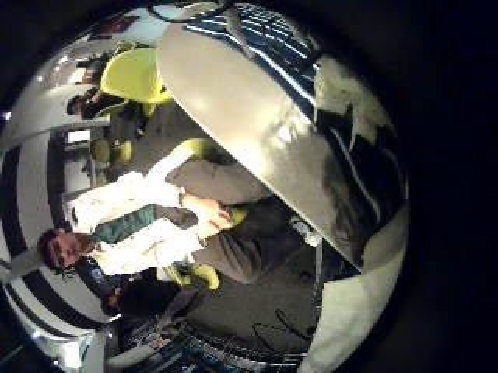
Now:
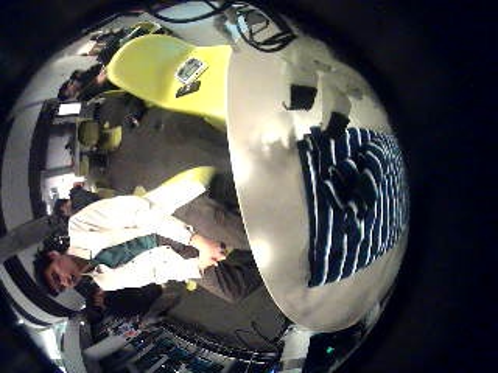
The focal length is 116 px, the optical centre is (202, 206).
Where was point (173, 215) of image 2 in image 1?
[165, 180]
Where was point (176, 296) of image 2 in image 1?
[194, 293]
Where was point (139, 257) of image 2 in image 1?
[138, 232]
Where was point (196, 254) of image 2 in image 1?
[195, 222]
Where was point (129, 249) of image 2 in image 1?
[128, 224]
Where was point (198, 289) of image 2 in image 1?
[221, 289]
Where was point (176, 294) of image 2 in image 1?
[194, 292]
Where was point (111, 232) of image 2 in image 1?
[109, 204]
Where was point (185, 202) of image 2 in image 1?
[175, 166]
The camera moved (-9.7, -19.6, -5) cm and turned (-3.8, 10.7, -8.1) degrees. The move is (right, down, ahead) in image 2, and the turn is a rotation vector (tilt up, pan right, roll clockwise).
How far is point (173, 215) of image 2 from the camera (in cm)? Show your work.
In image 1: (165, 180)
Lens distortion: small
Corrected for the turn = (165, 180) rotated by (3.8, -10.7, 8.1) degrees = (144, 162)
Disparity in y = 162 − 215 = -53 px
Pixels from centre = 162 − 206 = -44 px
Depth = (focal length × move down − pixels from centre × move ahead) ÷ disparity = (116 × (-19.6) − (-44) × (-5)) ÷ (-53) = (-2273.6 − 220) ÷ (-53) = -2493.6 ÷ (-53) = 47.0 cm
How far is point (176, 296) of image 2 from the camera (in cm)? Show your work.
In image 1: (194, 293)
Lens distortion: too large to triangulate
Depth ≈ 92.8 cm
